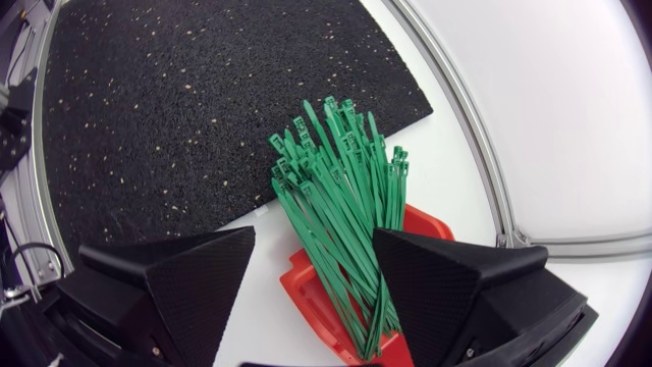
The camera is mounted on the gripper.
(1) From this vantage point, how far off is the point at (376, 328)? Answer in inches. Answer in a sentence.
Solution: The z-distance from the camera to the point at (376, 328) is 9.1 inches.
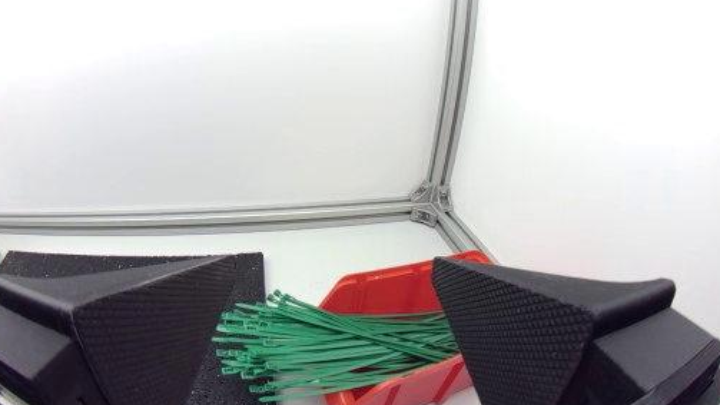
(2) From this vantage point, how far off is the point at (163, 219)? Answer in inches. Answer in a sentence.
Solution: The z-distance from the camera to the point at (163, 219) is 21.7 inches.
